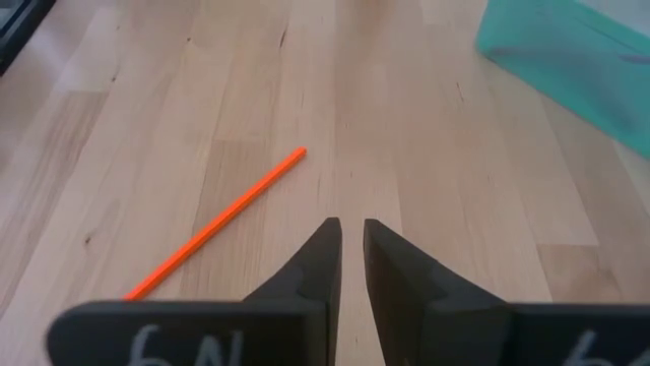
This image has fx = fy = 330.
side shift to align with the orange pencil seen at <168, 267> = left by 10.7 cm
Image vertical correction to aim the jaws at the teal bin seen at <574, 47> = up
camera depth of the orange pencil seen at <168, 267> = 20.2 cm
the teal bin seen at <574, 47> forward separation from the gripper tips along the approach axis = 19.1 cm
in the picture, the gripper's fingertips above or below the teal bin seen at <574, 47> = below
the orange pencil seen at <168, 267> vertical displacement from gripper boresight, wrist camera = down by 6.5 cm
